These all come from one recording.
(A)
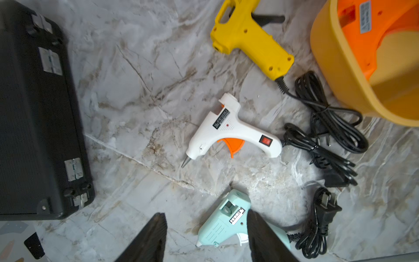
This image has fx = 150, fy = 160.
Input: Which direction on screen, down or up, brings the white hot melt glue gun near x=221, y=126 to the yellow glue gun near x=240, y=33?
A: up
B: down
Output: A
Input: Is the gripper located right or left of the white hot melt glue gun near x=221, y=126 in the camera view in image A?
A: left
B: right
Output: A
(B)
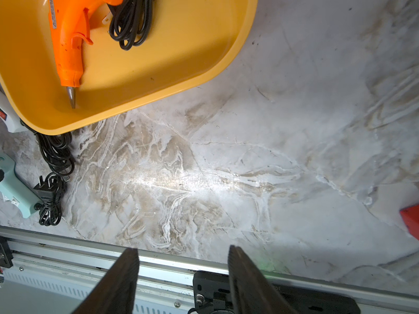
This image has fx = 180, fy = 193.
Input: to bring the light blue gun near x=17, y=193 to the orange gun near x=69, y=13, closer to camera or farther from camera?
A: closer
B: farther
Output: A
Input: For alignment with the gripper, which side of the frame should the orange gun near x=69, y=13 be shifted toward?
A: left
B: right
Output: B
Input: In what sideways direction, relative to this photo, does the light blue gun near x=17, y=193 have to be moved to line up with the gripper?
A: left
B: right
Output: B
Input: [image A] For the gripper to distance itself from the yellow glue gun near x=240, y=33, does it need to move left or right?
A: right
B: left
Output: B
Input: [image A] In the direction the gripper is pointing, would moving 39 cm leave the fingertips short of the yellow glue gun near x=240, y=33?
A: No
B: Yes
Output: A
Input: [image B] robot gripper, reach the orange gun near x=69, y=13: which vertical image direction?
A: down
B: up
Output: B
